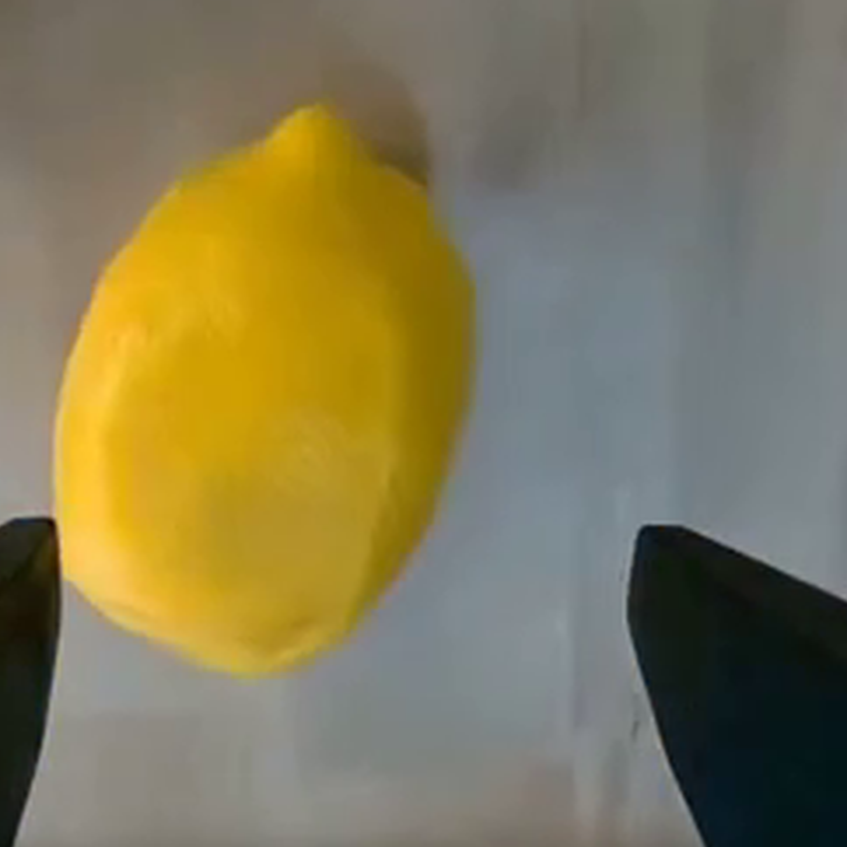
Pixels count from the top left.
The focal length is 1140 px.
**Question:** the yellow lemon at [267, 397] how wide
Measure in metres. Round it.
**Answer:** Maybe 0.04 metres.

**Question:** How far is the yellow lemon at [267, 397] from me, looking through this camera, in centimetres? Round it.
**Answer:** That's 11 centimetres.

